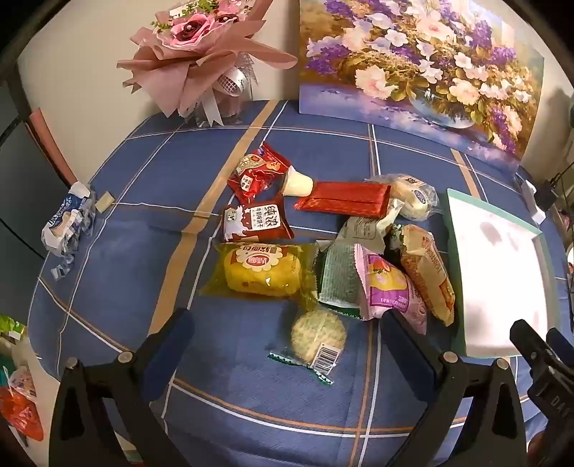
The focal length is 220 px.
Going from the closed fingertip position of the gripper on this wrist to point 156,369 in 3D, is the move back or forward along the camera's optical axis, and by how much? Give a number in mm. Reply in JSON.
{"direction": "back", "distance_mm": 68}

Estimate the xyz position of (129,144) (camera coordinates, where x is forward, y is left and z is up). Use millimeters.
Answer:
(435, 419, 273)

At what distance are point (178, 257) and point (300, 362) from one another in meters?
0.188

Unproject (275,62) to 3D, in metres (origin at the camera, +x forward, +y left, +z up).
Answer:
(0.266, 0.017, 0.298)

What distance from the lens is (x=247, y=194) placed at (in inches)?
10.54

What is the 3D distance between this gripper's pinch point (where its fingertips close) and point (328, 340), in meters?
0.078

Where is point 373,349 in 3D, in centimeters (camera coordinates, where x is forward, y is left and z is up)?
(18.8, -8.6, -10.1)

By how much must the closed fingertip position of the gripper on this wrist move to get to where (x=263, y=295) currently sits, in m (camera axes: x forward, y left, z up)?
(0.092, 0.023, -0.016)

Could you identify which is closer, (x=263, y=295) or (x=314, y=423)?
(x=314, y=423)

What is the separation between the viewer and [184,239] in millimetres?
265

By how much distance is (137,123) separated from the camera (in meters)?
0.516

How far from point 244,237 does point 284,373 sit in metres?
0.148

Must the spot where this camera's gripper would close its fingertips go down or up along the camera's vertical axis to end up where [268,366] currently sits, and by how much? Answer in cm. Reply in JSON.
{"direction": "down", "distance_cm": 7.9}

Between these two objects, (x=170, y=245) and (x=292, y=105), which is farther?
(x=292, y=105)

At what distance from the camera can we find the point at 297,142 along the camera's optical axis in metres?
0.359

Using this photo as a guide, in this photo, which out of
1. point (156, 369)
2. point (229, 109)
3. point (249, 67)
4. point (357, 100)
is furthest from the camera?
point (229, 109)

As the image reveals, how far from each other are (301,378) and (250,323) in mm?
74

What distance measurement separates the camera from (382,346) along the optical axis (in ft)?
0.617

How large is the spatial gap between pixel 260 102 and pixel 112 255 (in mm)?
468

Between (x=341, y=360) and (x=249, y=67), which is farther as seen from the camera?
(x=249, y=67)

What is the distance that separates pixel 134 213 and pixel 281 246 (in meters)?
0.268

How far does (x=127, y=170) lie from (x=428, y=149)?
0.635 meters

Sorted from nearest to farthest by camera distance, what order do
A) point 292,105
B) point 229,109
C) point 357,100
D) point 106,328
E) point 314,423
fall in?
point 314,423 < point 106,328 < point 357,100 < point 229,109 < point 292,105

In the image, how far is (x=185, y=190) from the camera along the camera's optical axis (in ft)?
1.026

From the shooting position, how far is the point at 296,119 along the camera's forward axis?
406 millimetres

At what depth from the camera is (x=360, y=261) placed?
17.7 centimetres

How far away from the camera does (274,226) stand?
0.240 m
